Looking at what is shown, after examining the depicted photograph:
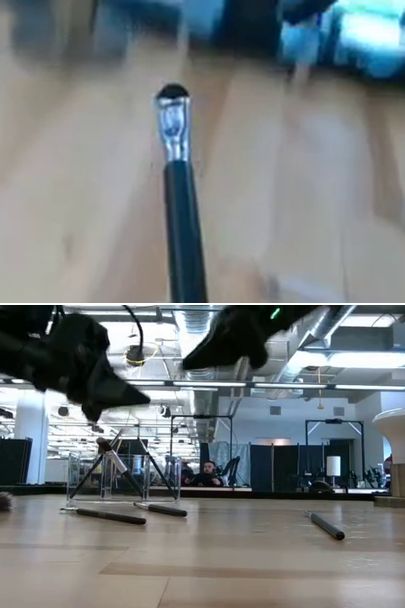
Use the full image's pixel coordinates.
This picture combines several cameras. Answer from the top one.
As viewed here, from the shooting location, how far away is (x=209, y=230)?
1.264 ft

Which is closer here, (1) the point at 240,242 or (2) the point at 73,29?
(1) the point at 240,242

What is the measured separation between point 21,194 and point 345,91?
0.337 meters

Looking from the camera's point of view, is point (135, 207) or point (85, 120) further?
point (85, 120)

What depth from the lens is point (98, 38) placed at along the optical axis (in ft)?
1.823

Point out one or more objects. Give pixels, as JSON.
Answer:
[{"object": "slim brush", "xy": [178, 219]}]

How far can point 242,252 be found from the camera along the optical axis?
37.4 centimetres

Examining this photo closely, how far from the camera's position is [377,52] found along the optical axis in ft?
2.086

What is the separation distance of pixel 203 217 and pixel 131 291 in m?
0.084

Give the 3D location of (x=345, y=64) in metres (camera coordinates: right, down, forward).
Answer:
(0.128, -0.077, 0.634)

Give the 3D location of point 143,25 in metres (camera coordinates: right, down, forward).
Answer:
(-0.058, -0.117, 0.645)

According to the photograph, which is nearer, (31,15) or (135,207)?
(135,207)

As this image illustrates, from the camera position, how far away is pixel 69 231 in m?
0.356

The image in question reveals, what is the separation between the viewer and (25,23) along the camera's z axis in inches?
21.90

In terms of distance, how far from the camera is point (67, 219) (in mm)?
365

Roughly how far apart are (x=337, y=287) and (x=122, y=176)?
0.145 meters

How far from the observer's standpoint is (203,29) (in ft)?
2.076

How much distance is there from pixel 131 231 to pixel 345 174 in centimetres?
18.1
